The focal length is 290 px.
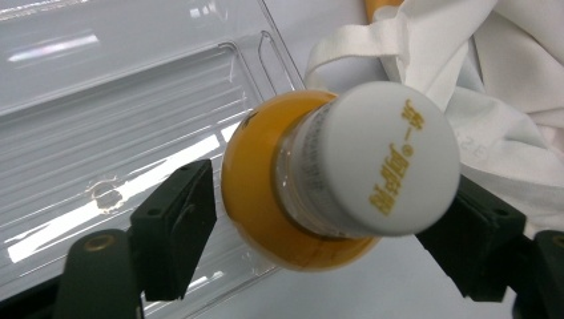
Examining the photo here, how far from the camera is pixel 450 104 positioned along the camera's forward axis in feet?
0.755

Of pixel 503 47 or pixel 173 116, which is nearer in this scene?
pixel 173 116

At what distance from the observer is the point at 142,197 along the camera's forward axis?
0.651 ft

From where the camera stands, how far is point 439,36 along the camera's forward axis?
207mm

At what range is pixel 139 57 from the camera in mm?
213

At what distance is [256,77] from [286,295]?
0.168m

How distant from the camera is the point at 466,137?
0.214 metres

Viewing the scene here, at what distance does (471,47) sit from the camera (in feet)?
0.924

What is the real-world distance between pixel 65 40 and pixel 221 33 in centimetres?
11.0

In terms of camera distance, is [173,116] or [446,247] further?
[173,116]

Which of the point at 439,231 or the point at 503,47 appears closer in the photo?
the point at 439,231

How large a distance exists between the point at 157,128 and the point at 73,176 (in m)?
0.062

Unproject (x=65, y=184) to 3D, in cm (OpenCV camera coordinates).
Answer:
(-14.3, 1.7, 19.0)

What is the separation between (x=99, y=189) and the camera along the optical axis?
0.636ft

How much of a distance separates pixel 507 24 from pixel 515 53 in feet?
0.088

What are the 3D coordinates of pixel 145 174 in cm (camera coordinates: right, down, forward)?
(-9.5, 1.1, 20.2)

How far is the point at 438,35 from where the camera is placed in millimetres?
207

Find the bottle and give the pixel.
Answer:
(333, 173)
